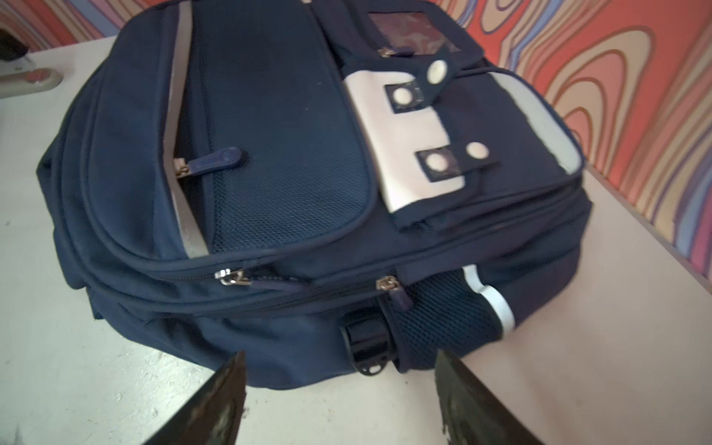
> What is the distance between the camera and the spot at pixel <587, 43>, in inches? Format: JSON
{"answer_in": 12.3}
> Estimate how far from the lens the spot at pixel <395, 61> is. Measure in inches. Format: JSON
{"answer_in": 8.0}
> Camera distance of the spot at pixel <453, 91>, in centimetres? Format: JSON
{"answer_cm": 21.5}
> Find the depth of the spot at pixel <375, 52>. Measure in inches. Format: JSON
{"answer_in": 8.8}
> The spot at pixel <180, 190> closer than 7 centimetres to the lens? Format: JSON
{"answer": false}
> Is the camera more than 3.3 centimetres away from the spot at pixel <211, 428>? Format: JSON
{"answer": true}
